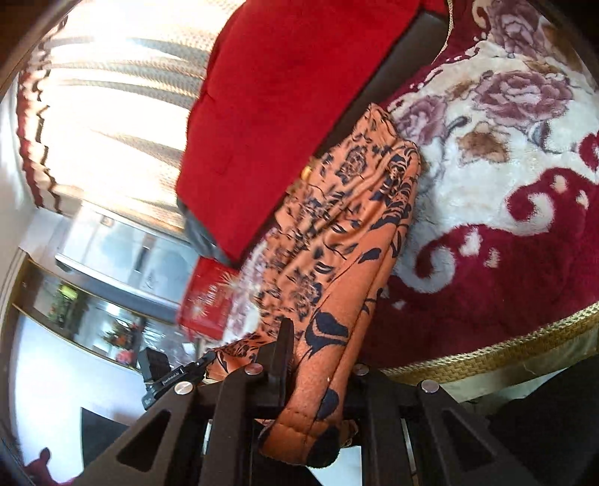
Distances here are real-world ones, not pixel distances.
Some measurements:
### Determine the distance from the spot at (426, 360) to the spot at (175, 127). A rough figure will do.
51 in

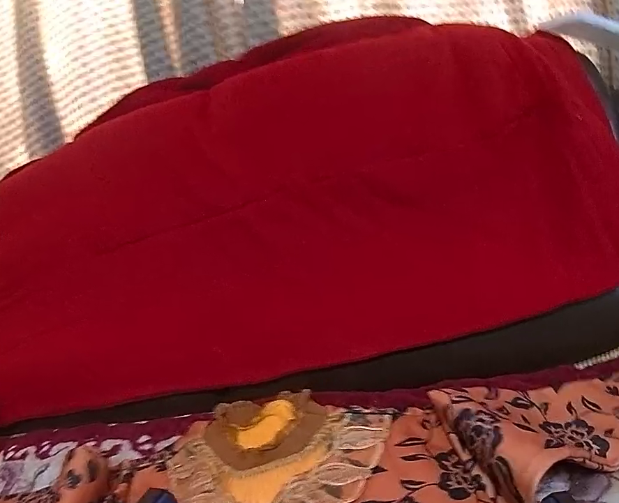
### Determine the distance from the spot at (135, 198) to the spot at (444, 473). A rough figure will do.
25 in

